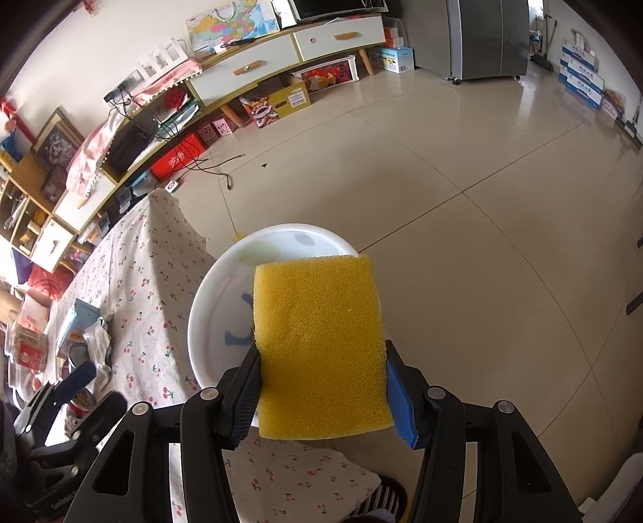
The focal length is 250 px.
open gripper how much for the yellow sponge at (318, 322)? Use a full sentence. The real width of the yellow sponge at (318, 322) is roughly 2.2 inches.
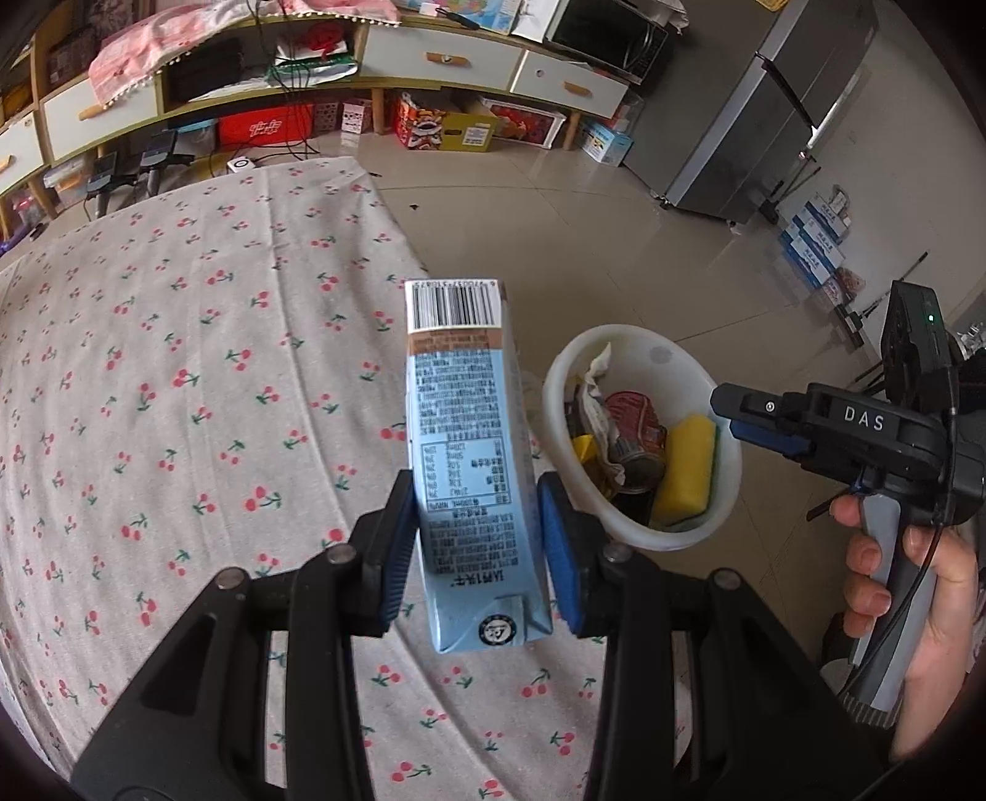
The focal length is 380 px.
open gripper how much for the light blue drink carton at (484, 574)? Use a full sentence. The real width of the light blue drink carton at (484, 574) is roughly 1.4 inches.
